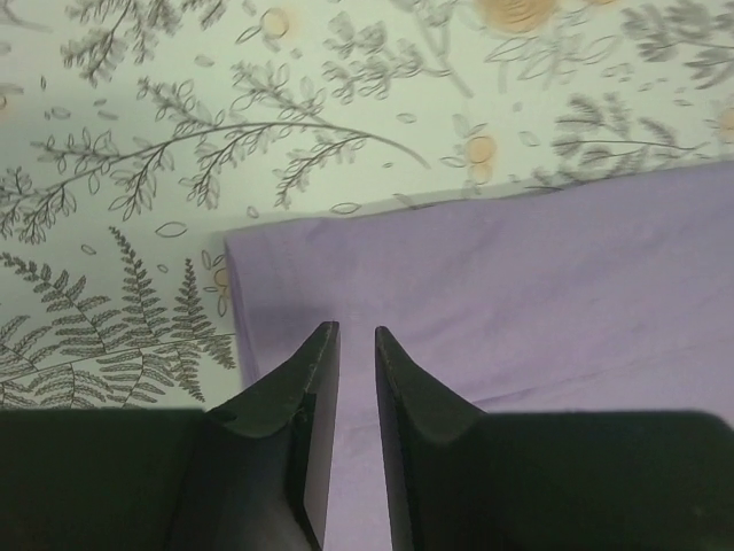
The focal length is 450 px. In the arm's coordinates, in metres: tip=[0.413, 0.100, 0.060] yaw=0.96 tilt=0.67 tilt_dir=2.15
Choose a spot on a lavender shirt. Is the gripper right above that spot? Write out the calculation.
Lavender shirt: pixel (585, 297)
Where the gripper would land: (328, 300)
Error right in the image ≈ 0.133 m
Error up in the image ≈ -0.013 m
Image right, in the arm's axes = (cos(yaw), sin(yaw)) = (cos(0.96), sin(0.96)) = (0.574, 0.819)
Image up, in the arm's axes = (-sin(yaw), cos(yaw)) = (-0.819, 0.574)
Move = error right * image right + error up * image up = 0.133 * (0.574, 0.819) + (-0.013) * (-0.819, 0.574) = (0.087, 0.101) m
Goal = tip + move = (0.413, 0.100) + (0.087, 0.101) = (0.500, 0.201) m
Length of the move = sqrt(0.087^2 + 0.101^2) = 0.133 m
Lined up (within 0.02 m)? 0.133 >= 0.02, so no
